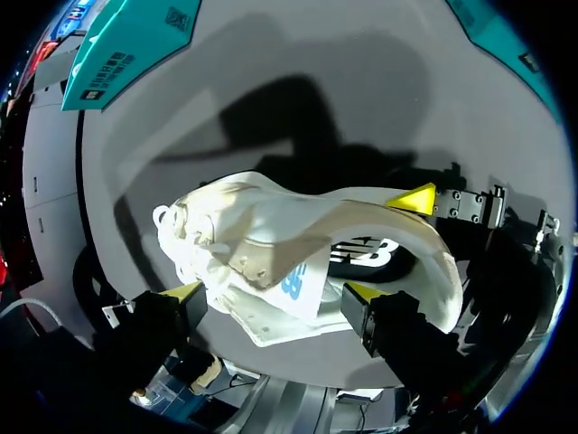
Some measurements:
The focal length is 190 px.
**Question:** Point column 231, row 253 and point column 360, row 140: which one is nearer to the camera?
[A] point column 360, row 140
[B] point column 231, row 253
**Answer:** B

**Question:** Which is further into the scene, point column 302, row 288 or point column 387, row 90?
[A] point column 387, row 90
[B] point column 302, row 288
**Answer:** A

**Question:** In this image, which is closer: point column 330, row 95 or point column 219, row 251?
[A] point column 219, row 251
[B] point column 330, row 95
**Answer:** A

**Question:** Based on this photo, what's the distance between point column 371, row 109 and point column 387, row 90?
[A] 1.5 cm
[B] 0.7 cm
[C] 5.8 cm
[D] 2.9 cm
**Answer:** D

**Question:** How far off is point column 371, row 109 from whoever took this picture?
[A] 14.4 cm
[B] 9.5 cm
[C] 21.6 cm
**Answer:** A

